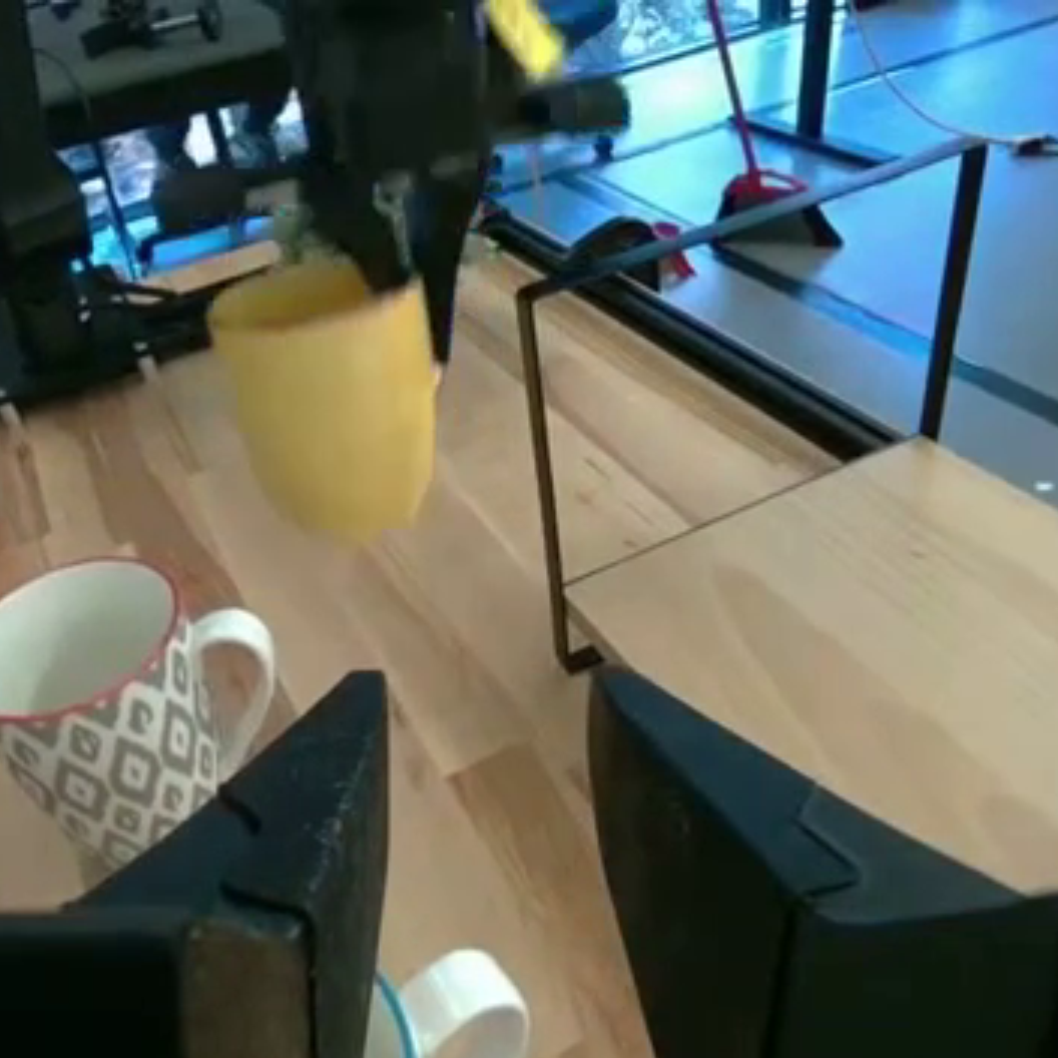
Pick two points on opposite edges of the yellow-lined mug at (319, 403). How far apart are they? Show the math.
Real span: about 8.3 cm
Opposite edges: (239, 424), (437, 374)
Span in pixels = sqrt((437 - 239)^2 + (424 - 374)^2) = 204 px
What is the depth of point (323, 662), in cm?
46.8
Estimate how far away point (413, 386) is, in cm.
39.0
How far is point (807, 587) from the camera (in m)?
0.389
